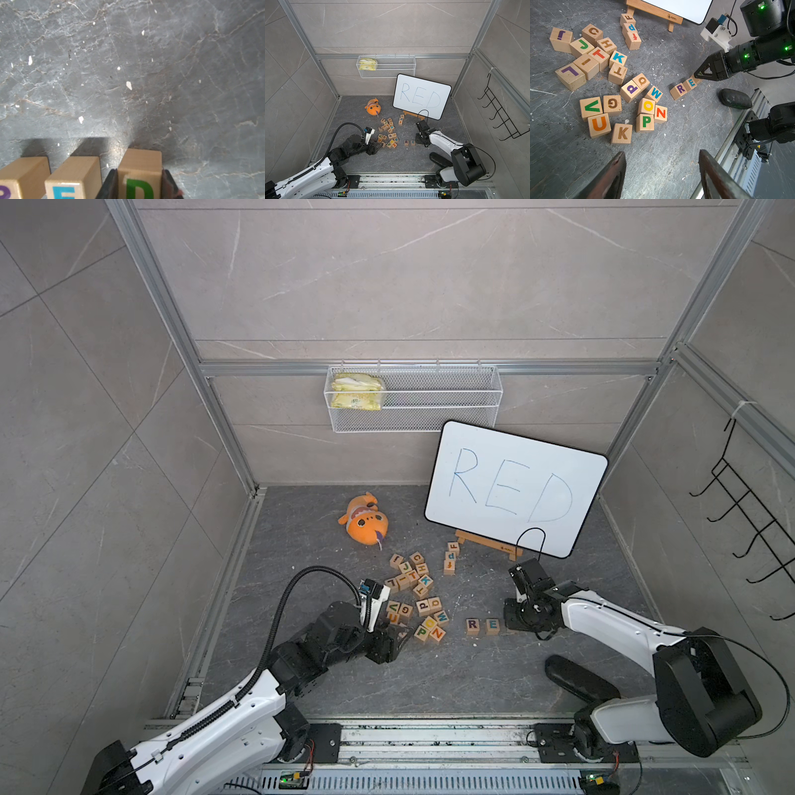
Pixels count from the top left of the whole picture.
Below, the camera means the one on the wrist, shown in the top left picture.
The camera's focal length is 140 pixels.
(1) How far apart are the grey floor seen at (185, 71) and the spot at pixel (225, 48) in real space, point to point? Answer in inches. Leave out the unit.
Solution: 1.2
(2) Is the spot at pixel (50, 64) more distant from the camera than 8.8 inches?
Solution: no
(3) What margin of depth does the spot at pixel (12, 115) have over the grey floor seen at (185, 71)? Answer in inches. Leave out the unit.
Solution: 1.3
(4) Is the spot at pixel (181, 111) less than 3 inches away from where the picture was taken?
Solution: no
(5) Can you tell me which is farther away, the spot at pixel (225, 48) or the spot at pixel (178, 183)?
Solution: spot at pixel (178, 183)
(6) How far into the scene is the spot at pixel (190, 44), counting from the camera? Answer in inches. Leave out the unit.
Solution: 3.8
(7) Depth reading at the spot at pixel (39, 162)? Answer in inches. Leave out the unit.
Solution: 5.0
